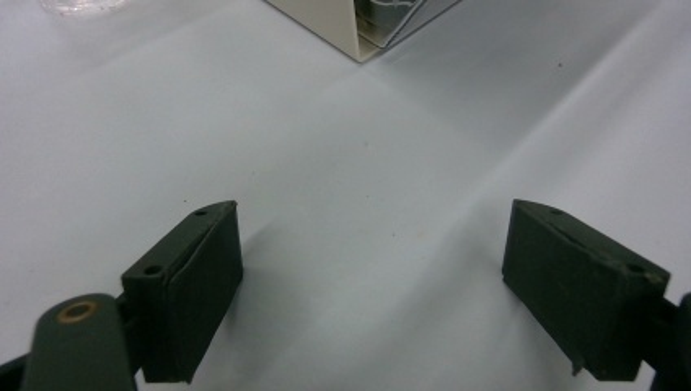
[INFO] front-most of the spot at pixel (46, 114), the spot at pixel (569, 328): The spot at pixel (569, 328)
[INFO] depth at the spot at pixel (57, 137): 128 millimetres
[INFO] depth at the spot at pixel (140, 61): 149 millimetres
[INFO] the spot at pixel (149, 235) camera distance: 110 millimetres
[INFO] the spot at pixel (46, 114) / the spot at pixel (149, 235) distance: 72 millimetres
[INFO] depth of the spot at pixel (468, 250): 109 millimetres
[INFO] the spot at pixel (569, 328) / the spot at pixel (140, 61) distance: 175 millimetres
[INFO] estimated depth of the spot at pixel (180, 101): 138 millimetres
